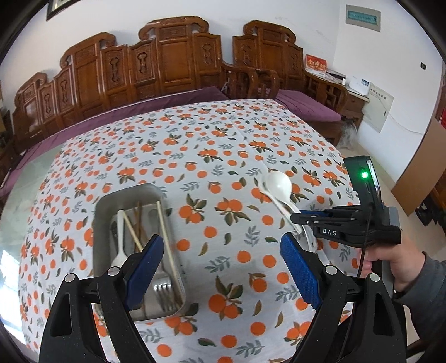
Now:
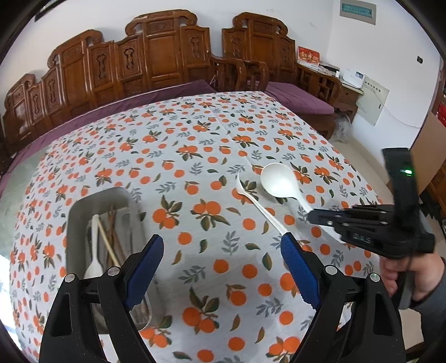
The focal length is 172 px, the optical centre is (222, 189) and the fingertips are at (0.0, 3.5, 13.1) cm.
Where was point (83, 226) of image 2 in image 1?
[107, 221]
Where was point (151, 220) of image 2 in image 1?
[177, 215]
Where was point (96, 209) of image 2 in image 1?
[122, 205]
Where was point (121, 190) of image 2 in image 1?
[150, 186]
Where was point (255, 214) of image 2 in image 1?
[273, 211]
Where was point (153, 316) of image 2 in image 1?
[184, 303]
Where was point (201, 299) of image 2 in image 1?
[226, 287]
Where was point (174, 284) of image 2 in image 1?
[201, 273]
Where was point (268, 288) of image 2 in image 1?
[286, 276]
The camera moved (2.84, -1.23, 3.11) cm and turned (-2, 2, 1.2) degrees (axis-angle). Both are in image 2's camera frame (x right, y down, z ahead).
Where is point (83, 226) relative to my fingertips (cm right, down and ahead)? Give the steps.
In image 1: (107, 221)
Lens distortion: too large to triangulate
Depth by eye ~ 22.7 cm
Right of the camera ~ -25.0 cm
Down from the camera ~ 6.6 cm
From the fingertips = (right, down, depth) - fingertips = (-25.0, 6.6, 22.7) - (0.0, 3.5, 13.1) = (-25.0, 3.1, 9.6) cm
Is that point where the fingertips would close? no
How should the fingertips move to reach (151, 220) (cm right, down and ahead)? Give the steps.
In image 1: (177, 215)
Lens distortion: too large to triangulate
Depth by eye ~ 26.2 cm
Right of the camera ~ -11.8 cm
Down from the camera ~ 5.0 cm
From the fingertips = (right, down, depth) - fingertips = (-11.8, 5.0, 26.2) - (0.0, 3.5, 13.1) = (-11.8, 1.5, 13.1) cm
Is that point where the fingertips would close? no
